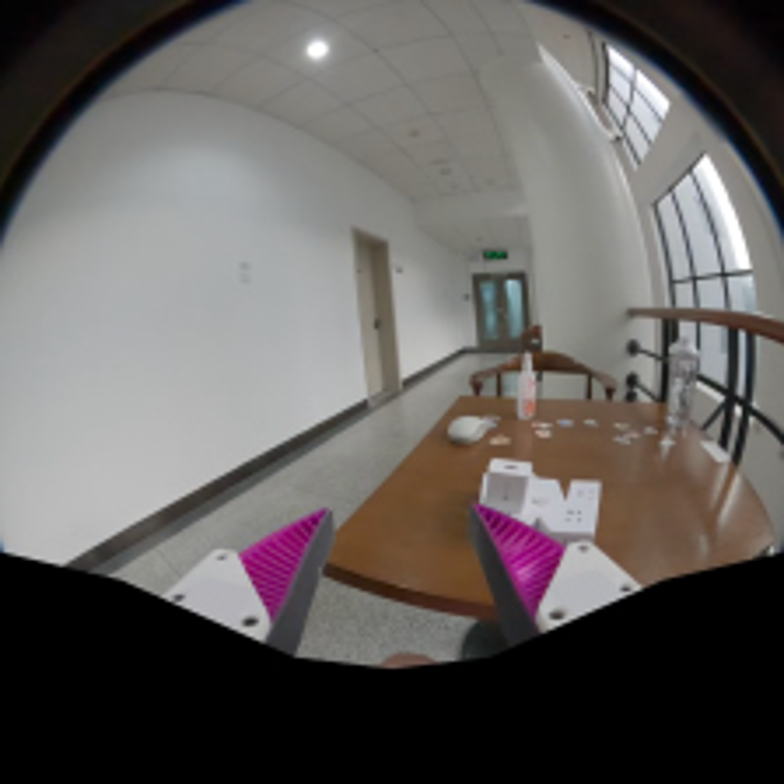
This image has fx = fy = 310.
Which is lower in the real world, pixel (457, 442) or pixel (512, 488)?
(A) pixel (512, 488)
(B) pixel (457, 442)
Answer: B
